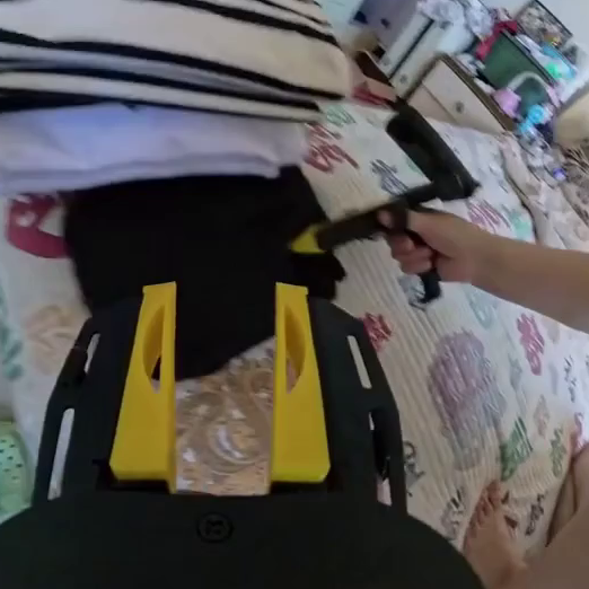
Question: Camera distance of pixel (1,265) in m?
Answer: 0.200m

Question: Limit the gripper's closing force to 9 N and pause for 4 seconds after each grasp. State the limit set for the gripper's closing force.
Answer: The closing force is limited to 9 N.

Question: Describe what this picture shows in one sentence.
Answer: A gripper with yellow jaws points at a stack of folded fabric on a patterned bedspread, while a person's hand holds a black tool with a yellow tip beside it.

